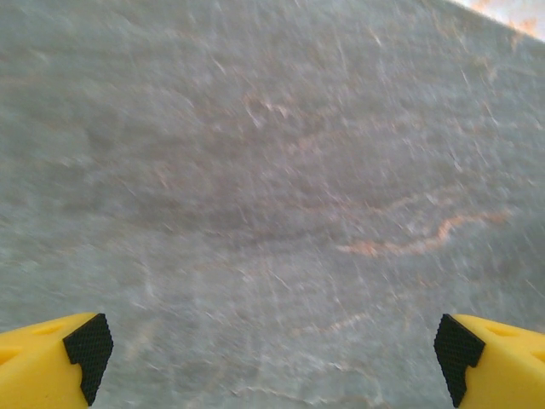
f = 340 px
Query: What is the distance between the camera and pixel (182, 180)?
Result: 23.0cm
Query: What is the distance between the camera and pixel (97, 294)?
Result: 19.6cm
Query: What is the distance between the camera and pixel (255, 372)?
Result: 20.5cm
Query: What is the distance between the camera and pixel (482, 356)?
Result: 7.5cm
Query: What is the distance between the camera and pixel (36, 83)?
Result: 22.4cm
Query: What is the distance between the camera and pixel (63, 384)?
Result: 7.5cm
